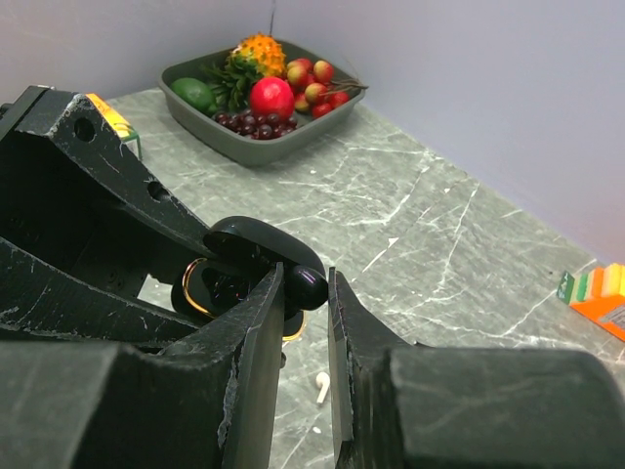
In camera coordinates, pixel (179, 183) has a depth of 55.1cm.
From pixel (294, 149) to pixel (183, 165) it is 18.0cm.
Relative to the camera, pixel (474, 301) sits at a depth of 54.1cm.
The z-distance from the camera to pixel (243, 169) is 60.5cm.
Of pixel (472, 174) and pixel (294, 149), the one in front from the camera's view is pixel (294, 149).
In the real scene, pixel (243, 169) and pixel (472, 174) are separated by 45.0cm, point to point.
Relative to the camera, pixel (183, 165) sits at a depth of 57.7cm.
